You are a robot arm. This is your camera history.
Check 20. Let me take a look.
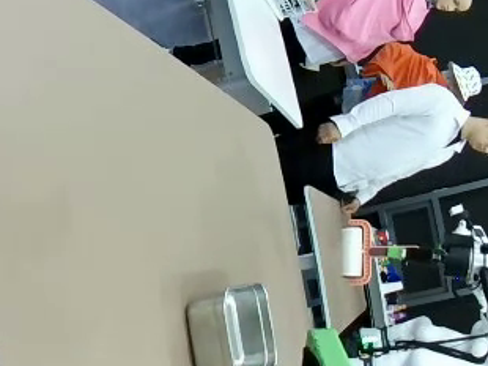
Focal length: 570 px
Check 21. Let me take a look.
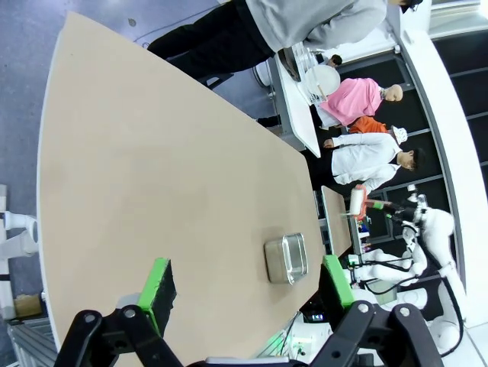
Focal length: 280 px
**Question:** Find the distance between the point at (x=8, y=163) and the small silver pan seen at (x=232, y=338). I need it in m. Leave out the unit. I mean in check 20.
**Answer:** 0.34

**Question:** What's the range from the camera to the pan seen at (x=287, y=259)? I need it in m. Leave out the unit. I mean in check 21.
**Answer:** 0.66

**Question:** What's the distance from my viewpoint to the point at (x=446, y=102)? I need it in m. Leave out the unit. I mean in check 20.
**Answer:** 2.38

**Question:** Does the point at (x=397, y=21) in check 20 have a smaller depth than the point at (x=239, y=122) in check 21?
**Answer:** no

